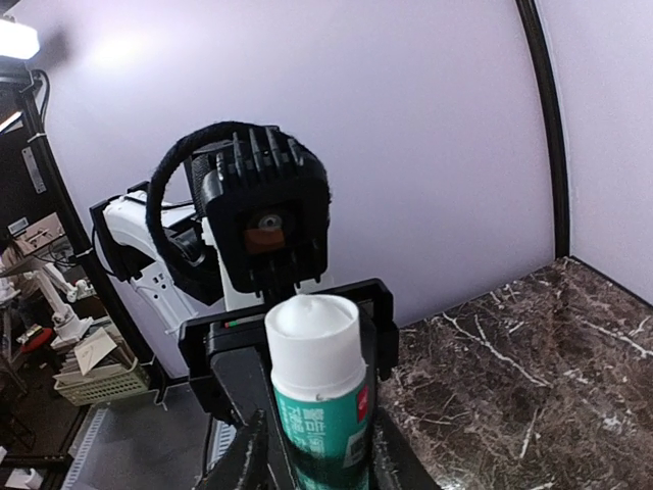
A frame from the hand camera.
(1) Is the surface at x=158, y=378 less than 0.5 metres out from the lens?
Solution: no
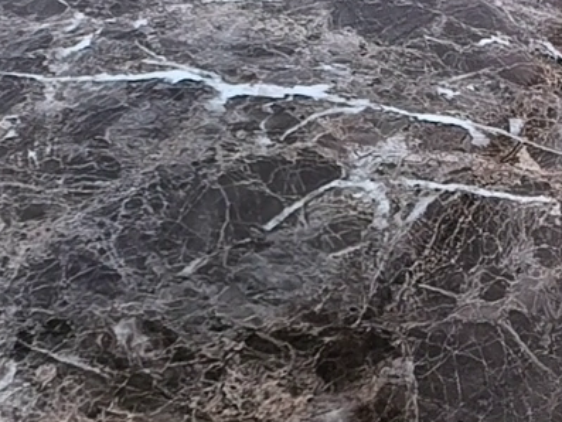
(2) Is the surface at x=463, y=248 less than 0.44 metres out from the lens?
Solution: yes
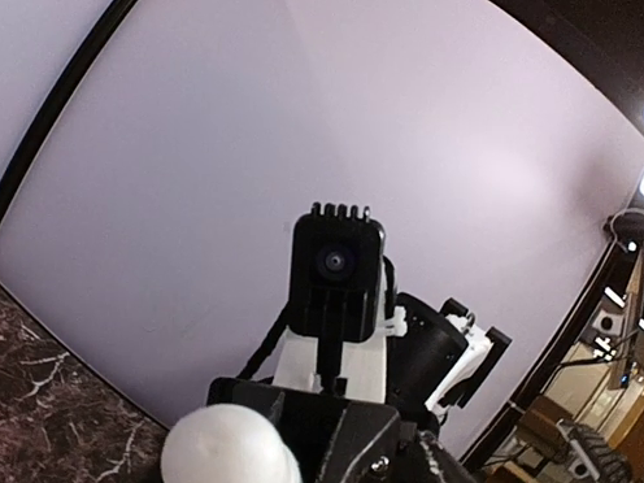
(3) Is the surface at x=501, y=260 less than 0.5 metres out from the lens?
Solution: no
